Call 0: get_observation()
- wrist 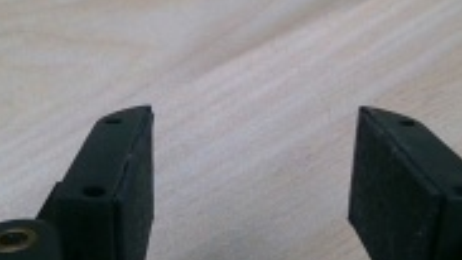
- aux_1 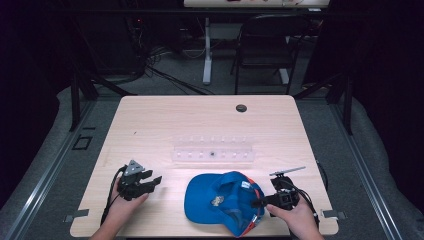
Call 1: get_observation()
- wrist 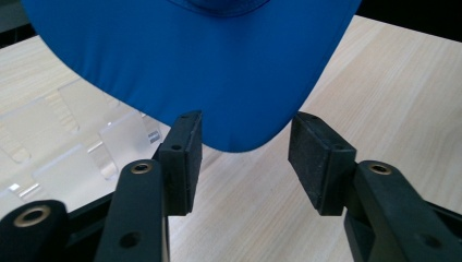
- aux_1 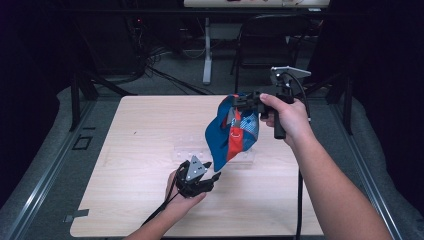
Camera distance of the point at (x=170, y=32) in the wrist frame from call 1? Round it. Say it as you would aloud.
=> Thirteen centimetres
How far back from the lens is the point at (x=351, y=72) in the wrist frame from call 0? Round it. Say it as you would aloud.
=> Sixteen centimetres
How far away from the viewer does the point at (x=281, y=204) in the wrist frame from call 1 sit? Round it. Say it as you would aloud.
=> Eighteen centimetres
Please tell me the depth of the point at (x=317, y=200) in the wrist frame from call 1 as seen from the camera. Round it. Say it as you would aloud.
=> Eight centimetres
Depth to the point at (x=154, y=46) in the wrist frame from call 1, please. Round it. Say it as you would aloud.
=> Fourteen centimetres
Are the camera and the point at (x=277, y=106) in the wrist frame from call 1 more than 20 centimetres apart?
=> No
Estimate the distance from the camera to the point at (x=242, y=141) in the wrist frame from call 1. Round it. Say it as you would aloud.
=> Thirteen centimetres
